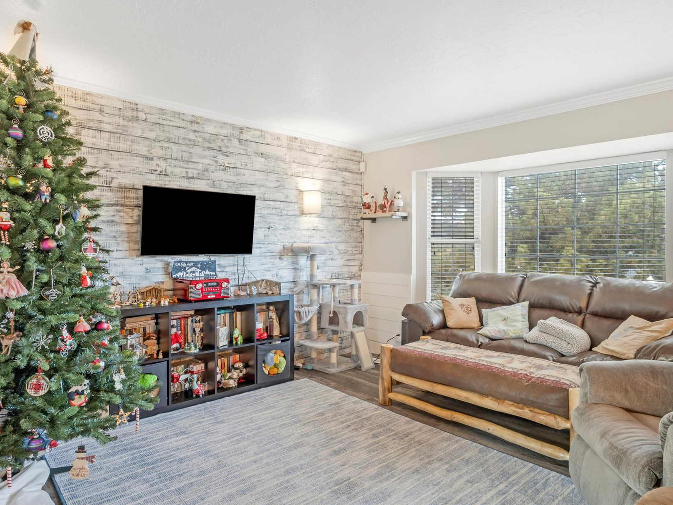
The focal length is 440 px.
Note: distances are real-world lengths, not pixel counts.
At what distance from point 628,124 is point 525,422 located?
7.75 feet

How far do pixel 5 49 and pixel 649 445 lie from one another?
12.9 ft

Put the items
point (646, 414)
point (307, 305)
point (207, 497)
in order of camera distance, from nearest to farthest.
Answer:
point (646, 414)
point (207, 497)
point (307, 305)

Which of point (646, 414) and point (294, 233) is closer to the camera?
point (646, 414)

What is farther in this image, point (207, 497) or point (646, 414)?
point (207, 497)

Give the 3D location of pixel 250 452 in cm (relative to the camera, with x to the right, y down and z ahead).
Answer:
(-51, 120, 273)

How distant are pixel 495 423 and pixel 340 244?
2719 mm

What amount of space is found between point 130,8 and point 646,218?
13.5 feet

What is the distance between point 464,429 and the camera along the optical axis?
2.97 m

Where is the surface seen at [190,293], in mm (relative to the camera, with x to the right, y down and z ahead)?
(-1161, 326, 3664)

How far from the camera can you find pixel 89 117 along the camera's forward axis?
3437 millimetres

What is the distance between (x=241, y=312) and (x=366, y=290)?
1735 millimetres

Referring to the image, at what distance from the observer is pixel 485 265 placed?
15.5 ft

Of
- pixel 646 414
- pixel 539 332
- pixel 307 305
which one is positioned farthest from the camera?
pixel 307 305

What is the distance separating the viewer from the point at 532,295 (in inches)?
146

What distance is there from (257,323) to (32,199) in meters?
2.11

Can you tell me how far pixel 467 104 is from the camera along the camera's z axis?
3661 millimetres

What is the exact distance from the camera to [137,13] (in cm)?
235

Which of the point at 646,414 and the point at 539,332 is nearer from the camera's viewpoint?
the point at 646,414

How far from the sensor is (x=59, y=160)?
238 centimetres

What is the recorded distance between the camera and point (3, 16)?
8.00 ft

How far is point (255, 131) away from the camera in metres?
4.38

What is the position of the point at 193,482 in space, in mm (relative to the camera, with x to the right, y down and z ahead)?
(-743, 1202, 2400)
